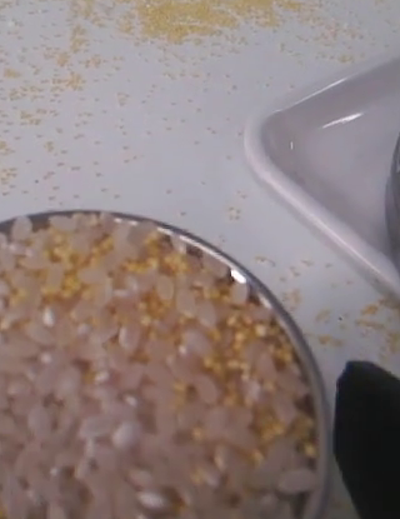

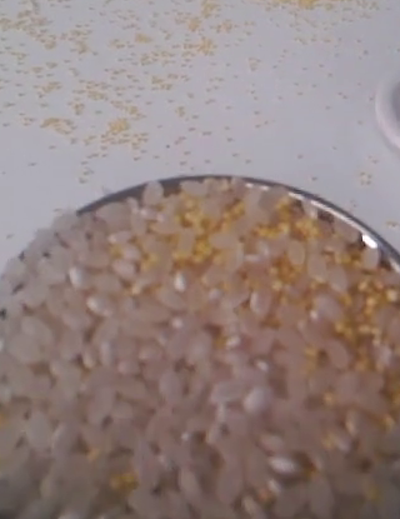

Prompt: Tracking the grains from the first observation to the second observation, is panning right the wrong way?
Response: no

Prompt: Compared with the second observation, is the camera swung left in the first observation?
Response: no

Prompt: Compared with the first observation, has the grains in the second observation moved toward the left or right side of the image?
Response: right

